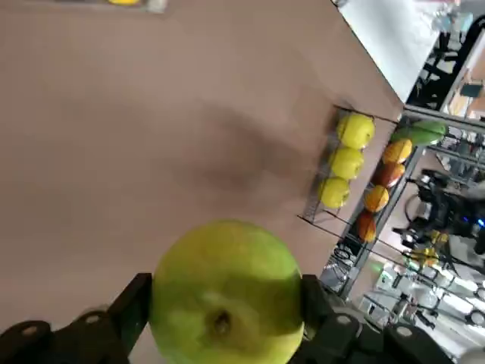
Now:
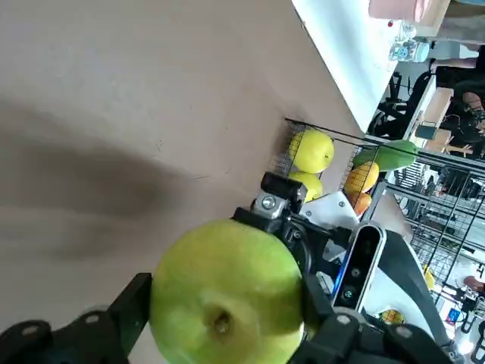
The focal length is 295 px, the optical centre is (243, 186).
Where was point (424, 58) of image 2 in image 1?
[468, 28]
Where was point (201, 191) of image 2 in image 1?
[273, 169]
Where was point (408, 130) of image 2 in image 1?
[451, 91]
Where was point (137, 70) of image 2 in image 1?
[237, 95]
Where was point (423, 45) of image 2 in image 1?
[465, 17]
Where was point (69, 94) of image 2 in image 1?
[202, 119]
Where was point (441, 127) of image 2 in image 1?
out of view
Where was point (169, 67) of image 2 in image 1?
[256, 88]
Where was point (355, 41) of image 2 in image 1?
[397, 26]
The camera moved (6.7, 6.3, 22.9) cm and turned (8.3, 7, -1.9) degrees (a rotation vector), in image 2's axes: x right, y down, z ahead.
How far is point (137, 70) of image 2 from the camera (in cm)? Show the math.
Same point in image 1: (237, 95)
Lens distortion: small
Without the rotation = (237, 95) rotated by (-8.3, -7, 1.9) degrees = (204, 139)
Parallax in y = 139 − 70 = 69 px
Pixels from centre = 139 − 186 = -47 px
Depth = (focal length × move down − pixels from centre × move ahead) / parallax = (295 × 6.3 − (-47) × 22.9) / 69 = (1858.5 − (-1076.3)) / 69 = 2934.8 / 69 = 42.5 cm
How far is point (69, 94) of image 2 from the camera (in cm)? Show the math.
Same point in image 1: (202, 119)
Lens distortion: small
Without the rotation = (202, 119) rotated by (-8.3, -7, 1.9) degrees = (167, 160)
Parallax in x = 167 − 69 = 98 px
Pixels from centre = 167 − 243 = -76 px
Depth = (focal length × move right − pixels from centre × move ahead) / parallax = (295 × 6.7 − (-76) × 22.9) / 98 = (1976.5 − (-1740.4)) / 98 = 3716.9 / 98 = 37.9 cm
